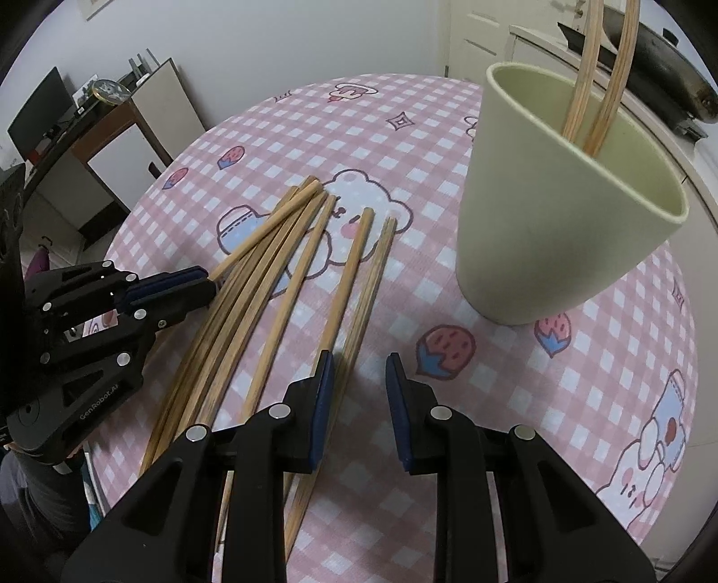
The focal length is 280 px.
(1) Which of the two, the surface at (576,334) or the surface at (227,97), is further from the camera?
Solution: surface at (227,97)
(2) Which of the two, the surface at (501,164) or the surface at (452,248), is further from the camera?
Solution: surface at (452,248)
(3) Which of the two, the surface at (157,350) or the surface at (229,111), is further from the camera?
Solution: surface at (229,111)
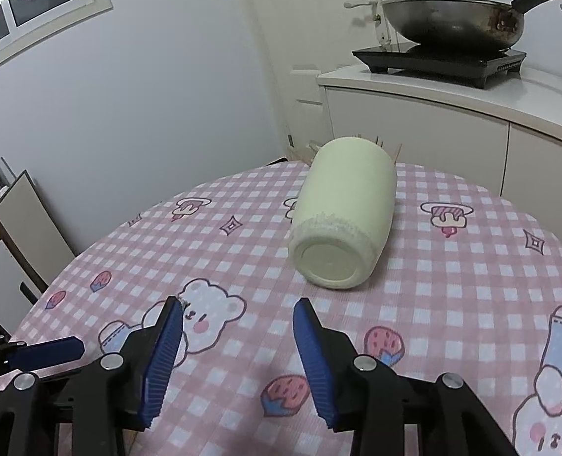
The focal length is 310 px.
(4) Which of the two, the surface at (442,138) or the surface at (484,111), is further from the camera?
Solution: surface at (442,138)
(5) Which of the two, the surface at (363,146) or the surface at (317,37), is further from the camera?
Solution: surface at (317,37)
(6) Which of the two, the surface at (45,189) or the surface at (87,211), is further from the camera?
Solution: surface at (87,211)
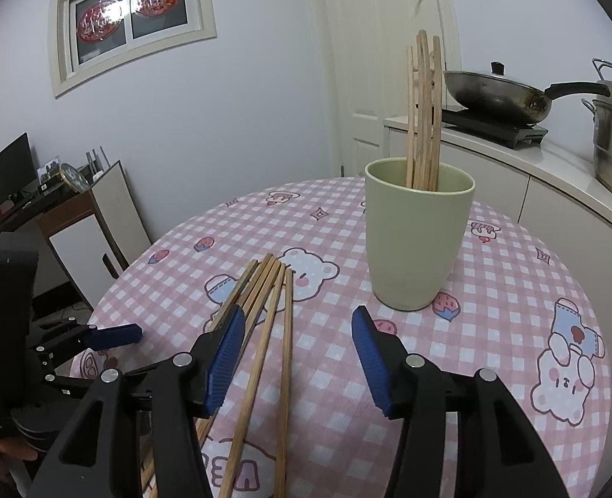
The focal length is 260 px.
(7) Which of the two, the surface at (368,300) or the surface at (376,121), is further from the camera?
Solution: surface at (376,121)
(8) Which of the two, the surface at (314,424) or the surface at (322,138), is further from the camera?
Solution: surface at (322,138)
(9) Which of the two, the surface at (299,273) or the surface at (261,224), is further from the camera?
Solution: surface at (261,224)
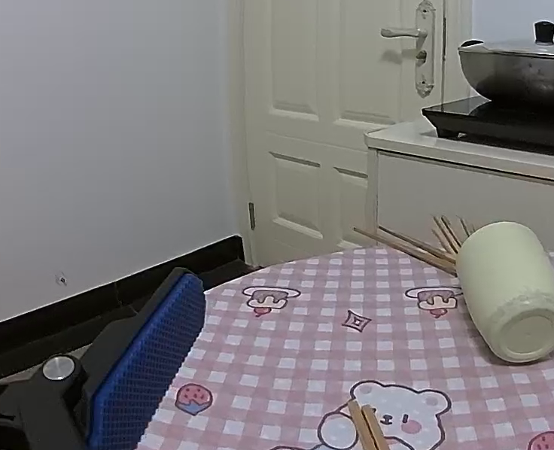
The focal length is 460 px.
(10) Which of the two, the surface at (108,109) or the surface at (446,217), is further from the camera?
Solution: surface at (108,109)
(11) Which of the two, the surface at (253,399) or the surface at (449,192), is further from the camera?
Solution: surface at (449,192)
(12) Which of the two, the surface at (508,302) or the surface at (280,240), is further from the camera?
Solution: surface at (280,240)
